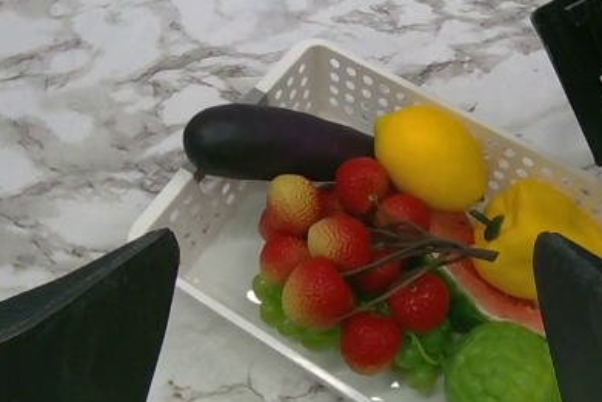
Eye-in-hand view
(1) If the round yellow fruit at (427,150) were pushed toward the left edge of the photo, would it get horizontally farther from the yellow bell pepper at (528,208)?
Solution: yes
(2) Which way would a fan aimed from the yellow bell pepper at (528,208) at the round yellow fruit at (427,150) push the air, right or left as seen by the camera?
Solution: left
